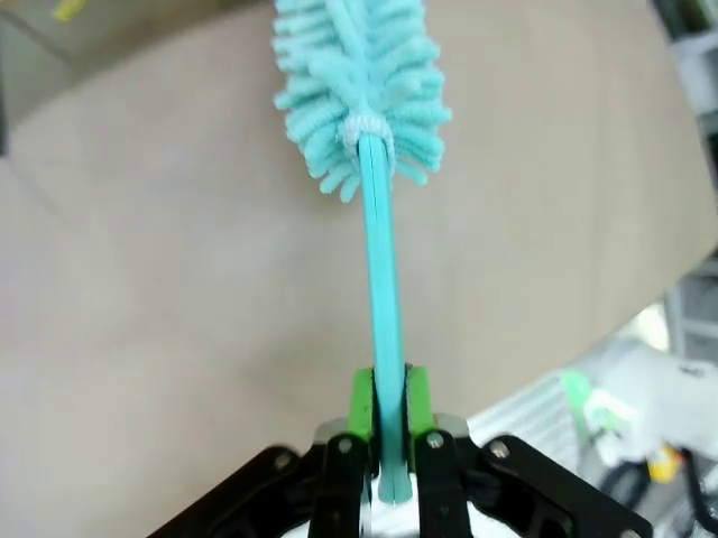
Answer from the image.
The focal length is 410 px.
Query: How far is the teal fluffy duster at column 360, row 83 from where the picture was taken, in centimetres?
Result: 13.6 centimetres
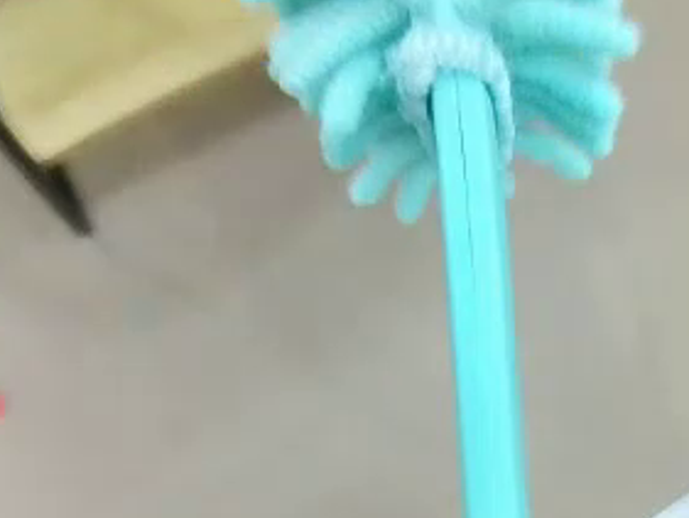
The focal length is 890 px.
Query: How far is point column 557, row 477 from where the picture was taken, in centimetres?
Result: 63.4 centimetres
